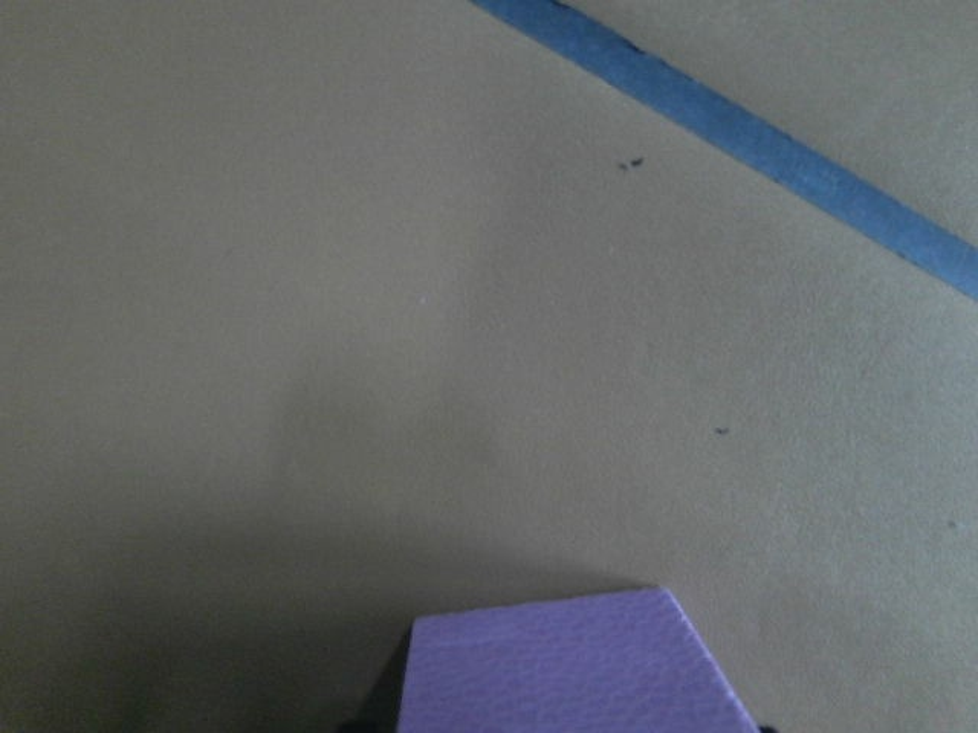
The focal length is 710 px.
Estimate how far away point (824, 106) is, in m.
0.16
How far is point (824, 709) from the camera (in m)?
0.17
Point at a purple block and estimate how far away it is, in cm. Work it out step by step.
Position in the image: (613, 663)
Opposite edges: (408, 660), (712, 660)
Span in the image = 712 - 408 = 304 px
Physical span: about 5.9 cm
Depth = focal length * physical span / span in the image = 710 * 5.9 / 304 = 13.8 cm
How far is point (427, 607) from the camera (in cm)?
16.8
